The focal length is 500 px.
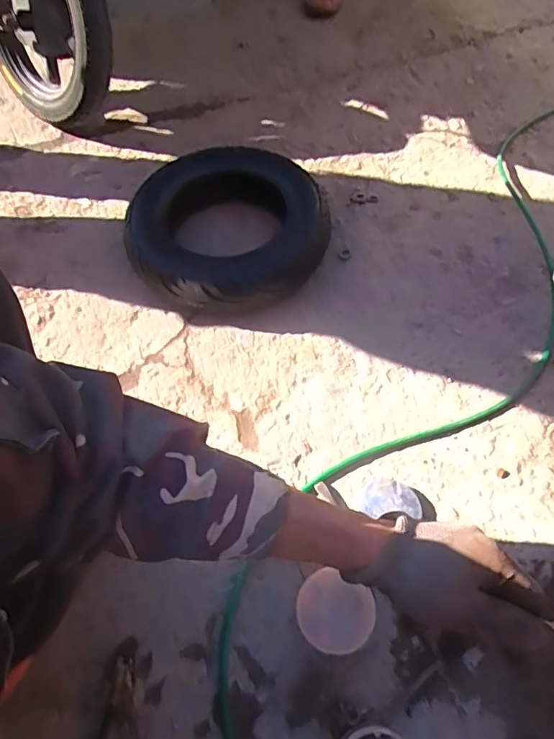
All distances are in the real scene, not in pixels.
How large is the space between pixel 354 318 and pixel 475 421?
0.236m

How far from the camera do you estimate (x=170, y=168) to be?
846mm

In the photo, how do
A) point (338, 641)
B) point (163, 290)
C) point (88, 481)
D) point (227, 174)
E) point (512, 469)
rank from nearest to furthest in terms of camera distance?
point (88, 481)
point (338, 641)
point (512, 469)
point (163, 290)
point (227, 174)

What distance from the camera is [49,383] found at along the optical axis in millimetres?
315

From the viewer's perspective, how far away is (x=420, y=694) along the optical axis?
536 millimetres

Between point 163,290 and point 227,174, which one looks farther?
point 227,174

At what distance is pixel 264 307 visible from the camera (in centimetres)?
77.0

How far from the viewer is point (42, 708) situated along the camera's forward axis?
0.542 m

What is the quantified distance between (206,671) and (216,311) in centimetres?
47.5

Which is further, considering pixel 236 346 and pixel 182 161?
pixel 182 161

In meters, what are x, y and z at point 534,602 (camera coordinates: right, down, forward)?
(0.184, 0.166, 0.355)

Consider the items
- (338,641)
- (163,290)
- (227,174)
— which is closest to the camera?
(338,641)

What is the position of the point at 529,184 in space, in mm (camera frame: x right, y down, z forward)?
(456, -334, 900)

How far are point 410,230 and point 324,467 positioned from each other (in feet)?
1.498

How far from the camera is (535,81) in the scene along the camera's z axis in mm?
1031

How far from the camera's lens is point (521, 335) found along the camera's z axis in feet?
2.476

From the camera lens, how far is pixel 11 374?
297mm

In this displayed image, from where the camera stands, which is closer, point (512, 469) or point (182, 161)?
point (512, 469)

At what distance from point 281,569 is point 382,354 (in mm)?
343

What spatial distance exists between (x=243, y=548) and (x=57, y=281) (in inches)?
24.12

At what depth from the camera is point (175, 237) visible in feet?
2.868

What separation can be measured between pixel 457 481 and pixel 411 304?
0.285 metres

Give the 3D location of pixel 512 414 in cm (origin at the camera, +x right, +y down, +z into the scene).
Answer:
(32.8, 6.3, 69.3)
